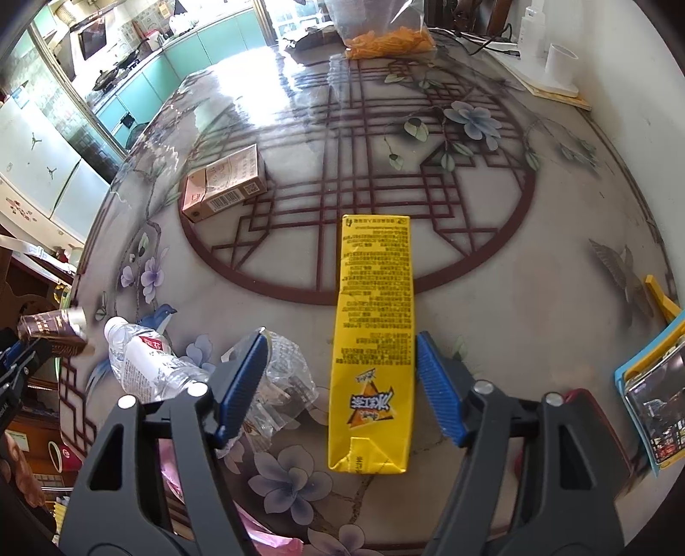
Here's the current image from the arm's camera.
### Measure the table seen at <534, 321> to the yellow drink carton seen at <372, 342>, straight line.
~13.6 cm

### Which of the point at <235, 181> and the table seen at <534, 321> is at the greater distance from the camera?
The farther one is the point at <235, 181>.

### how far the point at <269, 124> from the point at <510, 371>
approx 36.1 cm

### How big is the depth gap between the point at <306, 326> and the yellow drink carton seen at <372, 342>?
Around 6.9 cm, I think.

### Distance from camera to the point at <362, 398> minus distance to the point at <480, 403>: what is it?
The gap is 4.0 cm.

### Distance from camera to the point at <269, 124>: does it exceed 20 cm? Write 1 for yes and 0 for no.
1

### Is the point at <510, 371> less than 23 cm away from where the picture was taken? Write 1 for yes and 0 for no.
1

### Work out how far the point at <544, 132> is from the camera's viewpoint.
22.7 cm.

